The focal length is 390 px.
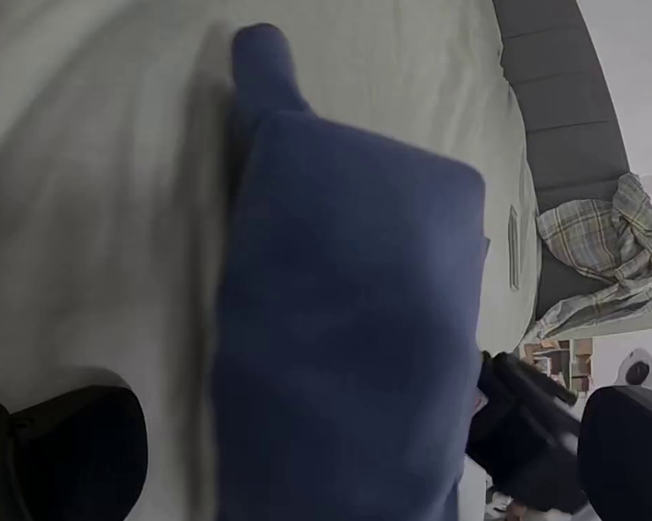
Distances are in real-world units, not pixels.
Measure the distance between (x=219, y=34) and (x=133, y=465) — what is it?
0.420 feet

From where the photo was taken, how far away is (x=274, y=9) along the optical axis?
139mm

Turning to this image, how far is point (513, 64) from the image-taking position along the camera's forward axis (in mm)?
911

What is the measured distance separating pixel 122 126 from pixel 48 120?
21 mm

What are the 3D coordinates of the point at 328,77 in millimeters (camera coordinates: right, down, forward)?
(0, -88, 176)

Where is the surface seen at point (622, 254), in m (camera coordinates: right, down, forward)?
(0.650, 0.010, 0.710)

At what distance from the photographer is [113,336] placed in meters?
0.088

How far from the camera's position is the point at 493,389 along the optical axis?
0.184m

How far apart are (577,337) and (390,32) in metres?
0.863

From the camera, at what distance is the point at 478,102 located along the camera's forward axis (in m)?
0.513

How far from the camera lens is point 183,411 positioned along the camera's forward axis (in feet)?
0.345

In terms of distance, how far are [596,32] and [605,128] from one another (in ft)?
3.407

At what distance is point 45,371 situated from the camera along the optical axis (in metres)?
0.072

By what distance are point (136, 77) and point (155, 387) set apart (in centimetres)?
8.2

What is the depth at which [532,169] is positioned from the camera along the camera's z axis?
2.859 feet

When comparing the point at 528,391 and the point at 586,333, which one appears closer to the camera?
the point at 528,391

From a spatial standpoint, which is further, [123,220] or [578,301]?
[578,301]

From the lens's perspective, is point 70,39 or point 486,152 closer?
point 70,39

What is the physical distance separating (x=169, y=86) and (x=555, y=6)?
1.238 m

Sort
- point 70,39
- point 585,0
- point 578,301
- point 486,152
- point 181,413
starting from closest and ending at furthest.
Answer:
1. point 70,39
2. point 181,413
3. point 486,152
4. point 578,301
5. point 585,0

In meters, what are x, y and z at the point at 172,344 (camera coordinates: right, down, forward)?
(-0.042, 0.024, 0.104)

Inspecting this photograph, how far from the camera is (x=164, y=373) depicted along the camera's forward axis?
0.101m

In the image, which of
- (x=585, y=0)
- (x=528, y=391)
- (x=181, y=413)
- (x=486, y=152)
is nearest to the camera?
(x=181, y=413)
